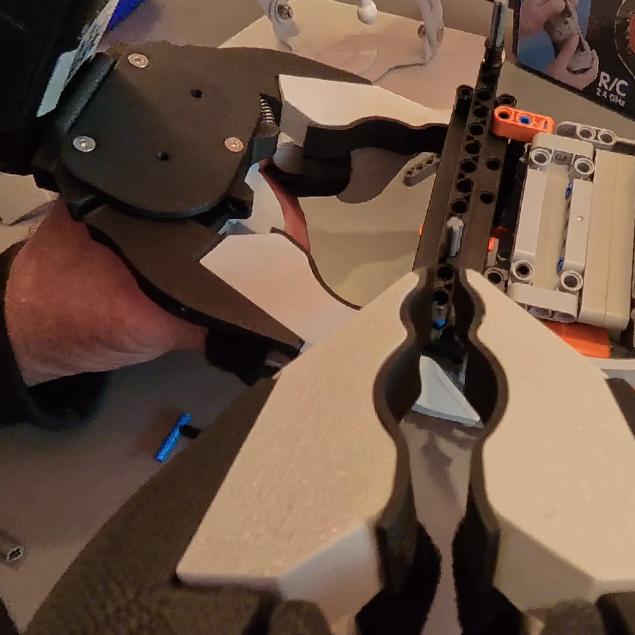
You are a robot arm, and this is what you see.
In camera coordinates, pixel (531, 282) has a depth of 16.3 cm.
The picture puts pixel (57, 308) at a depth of 22.4 cm.
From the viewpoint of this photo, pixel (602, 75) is 32.5 cm away.
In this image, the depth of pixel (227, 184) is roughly 18.5 cm.
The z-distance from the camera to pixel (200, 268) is 17.6 cm.
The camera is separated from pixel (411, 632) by 19.4 cm.
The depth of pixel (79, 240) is 22.0 cm.
